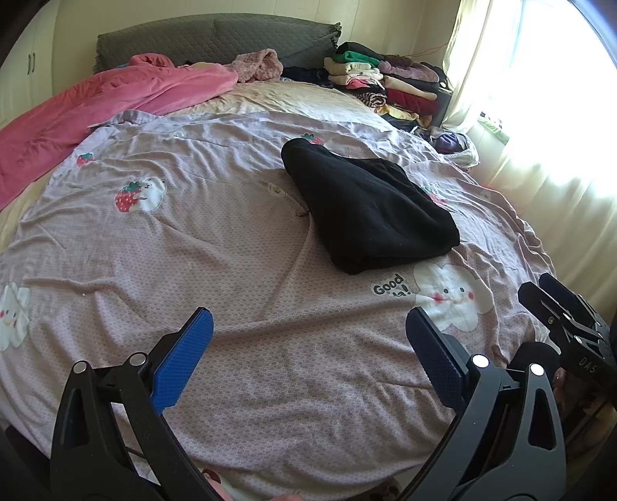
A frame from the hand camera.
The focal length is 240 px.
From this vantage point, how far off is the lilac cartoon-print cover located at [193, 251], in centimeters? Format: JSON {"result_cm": 24.0}
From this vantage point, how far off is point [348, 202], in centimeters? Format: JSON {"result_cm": 24.7}
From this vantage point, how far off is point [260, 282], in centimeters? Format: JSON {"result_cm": 22.9}
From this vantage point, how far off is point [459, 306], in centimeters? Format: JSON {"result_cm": 24.7}
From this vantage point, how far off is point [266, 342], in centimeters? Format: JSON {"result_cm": 18.5}
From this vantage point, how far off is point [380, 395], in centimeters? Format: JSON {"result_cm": 17.2}
